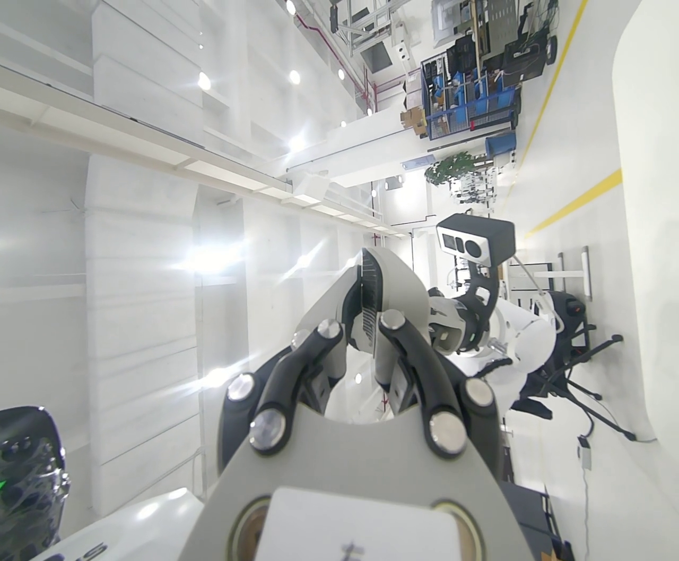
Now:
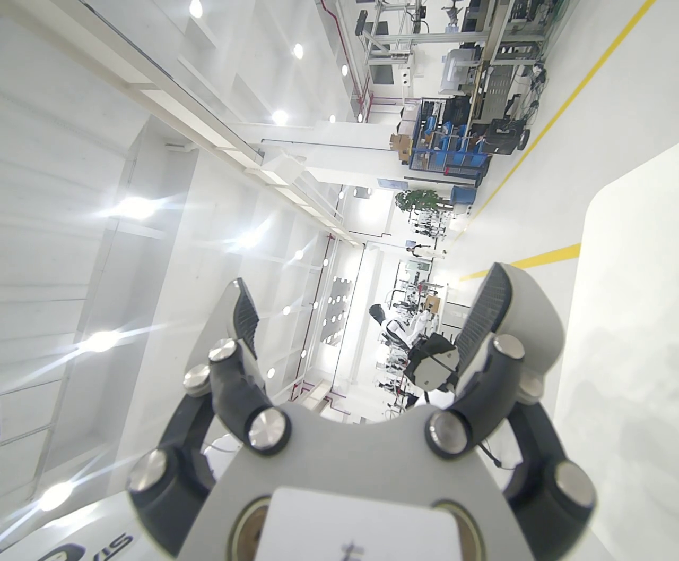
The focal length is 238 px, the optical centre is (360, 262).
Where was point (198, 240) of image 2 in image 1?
[262, 275]
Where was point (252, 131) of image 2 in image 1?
[277, 165]
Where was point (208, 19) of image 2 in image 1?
[217, 87]
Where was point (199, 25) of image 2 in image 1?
[211, 94]
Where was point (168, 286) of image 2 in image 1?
[251, 320]
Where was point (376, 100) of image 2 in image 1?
[380, 88]
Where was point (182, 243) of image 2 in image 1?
[251, 281]
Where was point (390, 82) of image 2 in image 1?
[388, 63]
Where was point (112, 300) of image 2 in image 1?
[215, 342]
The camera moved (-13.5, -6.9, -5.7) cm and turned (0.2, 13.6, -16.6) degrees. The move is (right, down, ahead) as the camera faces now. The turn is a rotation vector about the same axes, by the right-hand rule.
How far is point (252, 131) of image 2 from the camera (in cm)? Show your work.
Match in image 1: (277, 165)
Lens distortion: small
Without the rotation = (277, 165) rotated by (-0.2, -13.6, 16.6) degrees = (244, 125)
Parallax in x = 244 - 252 = -8 px, too small to triangulate
Estimated depth ≈ 532.8 cm
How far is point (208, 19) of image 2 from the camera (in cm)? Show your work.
Match in image 1: (217, 87)
Lens distortion: small
Without the rotation = (217, 87) rotated by (-0.2, -13.6, 16.6) degrees = (199, 12)
Parallax in x = 199 - 208 = -9 px, too small to triangulate
Estimated depth ≈ 396.3 cm
